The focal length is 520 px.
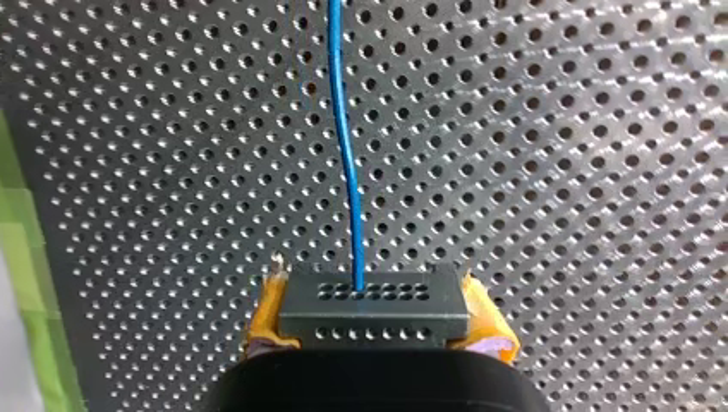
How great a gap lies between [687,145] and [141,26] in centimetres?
35.3

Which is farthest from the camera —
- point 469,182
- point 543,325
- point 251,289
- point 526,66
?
point 251,289

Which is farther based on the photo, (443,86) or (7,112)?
(7,112)

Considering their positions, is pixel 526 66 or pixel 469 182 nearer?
pixel 526 66

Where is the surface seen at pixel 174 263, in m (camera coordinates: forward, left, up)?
(0.401, 0.149, -0.033)

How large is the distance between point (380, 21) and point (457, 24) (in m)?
0.047

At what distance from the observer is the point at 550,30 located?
304mm

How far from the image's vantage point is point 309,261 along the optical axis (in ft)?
1.255

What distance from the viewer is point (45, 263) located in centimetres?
42.1

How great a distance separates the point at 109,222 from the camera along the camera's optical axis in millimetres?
400

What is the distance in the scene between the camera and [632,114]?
0.313 meters

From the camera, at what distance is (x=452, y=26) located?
31.2 centimetres

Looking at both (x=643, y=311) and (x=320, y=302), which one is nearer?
(x=320, y=302)

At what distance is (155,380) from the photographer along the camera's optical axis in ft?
1.464

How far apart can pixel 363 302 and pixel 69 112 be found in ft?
1.137

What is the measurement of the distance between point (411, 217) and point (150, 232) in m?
0.202

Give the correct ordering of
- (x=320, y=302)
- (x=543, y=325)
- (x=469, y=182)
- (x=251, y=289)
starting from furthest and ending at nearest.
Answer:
(x=251, y=289) > (x=543, y=325) > (x=469, y=182) > (x=320, y=302)

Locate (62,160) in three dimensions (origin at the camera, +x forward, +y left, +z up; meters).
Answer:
(0.386, 0.225, 0.045)

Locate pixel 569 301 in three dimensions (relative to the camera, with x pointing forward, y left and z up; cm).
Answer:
(36.2, -14.2, -5.6)

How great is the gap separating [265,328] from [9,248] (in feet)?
1.340

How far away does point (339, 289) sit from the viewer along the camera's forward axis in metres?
0.120

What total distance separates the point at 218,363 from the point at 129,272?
4.05 inches

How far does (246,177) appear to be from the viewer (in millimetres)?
367
